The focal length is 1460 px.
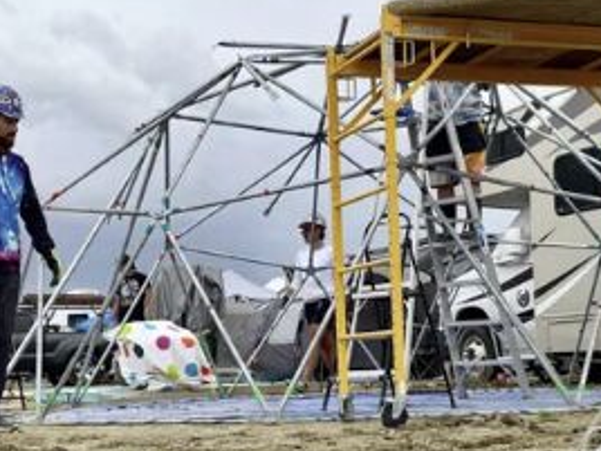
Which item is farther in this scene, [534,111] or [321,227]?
[321,227]

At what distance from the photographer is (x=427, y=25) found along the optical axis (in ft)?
21.2

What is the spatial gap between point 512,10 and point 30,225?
9.56ft

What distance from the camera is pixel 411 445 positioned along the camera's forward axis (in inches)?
215

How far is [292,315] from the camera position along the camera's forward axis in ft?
49.3

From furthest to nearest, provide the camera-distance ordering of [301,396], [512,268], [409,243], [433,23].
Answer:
[512,268]
[301,396]
[409,243]
[433,23]

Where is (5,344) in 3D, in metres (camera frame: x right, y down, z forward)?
(-1.49, 0.60, 7.43)

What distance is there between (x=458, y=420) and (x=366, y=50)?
1771 millimetres

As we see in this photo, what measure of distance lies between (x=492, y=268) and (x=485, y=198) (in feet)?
24.1

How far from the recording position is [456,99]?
846cm

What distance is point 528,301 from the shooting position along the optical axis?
50.0 feet

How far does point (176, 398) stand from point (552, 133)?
13.4ft

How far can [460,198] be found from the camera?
783cm

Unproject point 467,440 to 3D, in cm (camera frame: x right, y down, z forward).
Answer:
(64, 83, 567)

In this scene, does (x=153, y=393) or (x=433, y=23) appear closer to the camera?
(x=433, y=23)

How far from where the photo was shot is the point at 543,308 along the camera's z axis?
13367 millimetres

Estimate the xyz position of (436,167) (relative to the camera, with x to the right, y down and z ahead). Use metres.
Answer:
(0.67, -0.29, 7.22)

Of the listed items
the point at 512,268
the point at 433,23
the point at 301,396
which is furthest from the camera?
the point at 512,268

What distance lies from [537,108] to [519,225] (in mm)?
7355

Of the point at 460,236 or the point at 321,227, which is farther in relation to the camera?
the point at 321,227

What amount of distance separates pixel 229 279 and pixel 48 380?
2.59 m

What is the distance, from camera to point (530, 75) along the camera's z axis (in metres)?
7.64

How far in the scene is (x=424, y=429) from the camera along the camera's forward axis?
6243 millimetres
